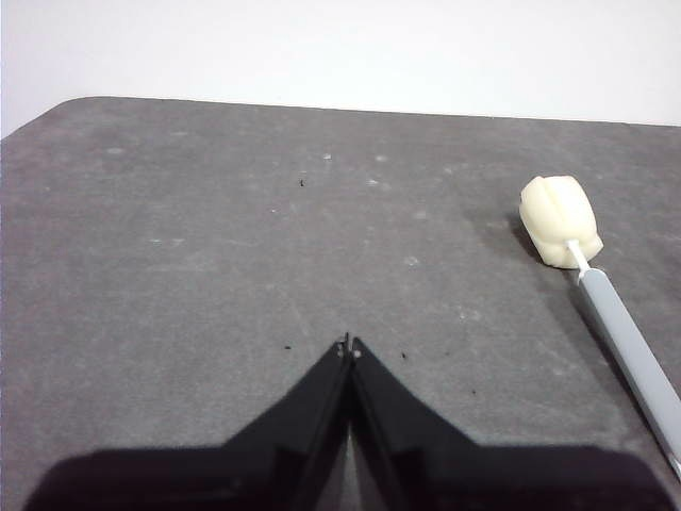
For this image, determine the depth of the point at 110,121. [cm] 61.0 cm.
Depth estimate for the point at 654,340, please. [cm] 32.8 cm.
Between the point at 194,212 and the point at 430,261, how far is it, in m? 0.213 m.
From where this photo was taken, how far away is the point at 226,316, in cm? 31.8 cm.
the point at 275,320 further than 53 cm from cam No.
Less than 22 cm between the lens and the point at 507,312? No.
